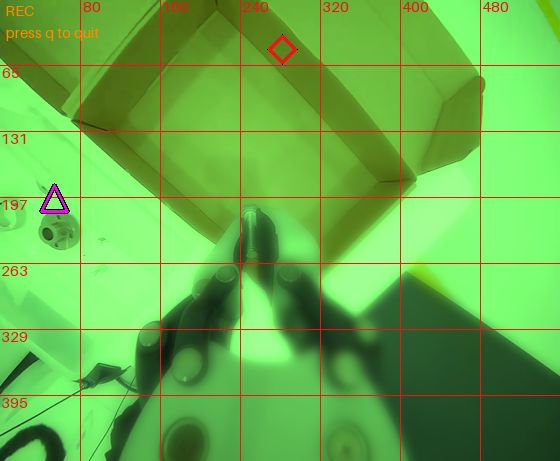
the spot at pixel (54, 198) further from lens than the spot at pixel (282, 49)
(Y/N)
Y.

